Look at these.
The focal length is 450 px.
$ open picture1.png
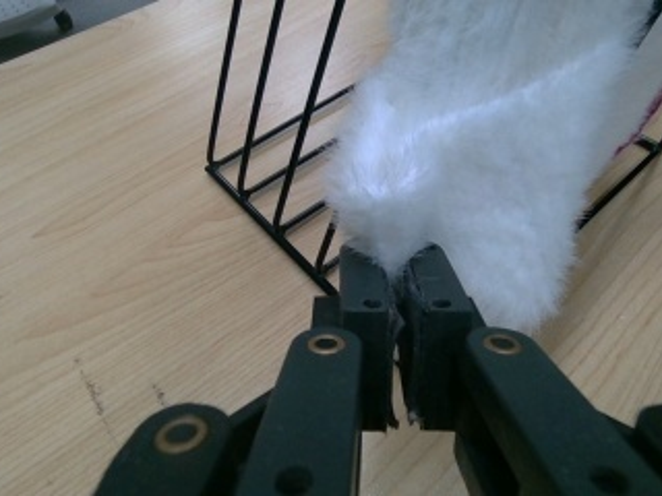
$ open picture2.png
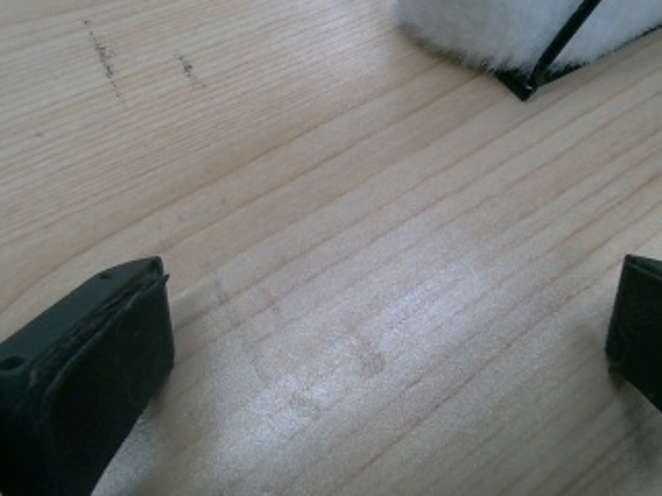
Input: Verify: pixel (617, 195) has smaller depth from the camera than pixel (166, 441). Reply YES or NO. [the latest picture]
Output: NO
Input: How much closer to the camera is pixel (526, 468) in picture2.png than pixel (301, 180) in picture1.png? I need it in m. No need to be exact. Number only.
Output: 0.16
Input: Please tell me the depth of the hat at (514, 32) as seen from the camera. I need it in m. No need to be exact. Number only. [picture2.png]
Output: 0.12
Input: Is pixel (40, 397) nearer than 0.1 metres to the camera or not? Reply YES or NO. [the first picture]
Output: NO
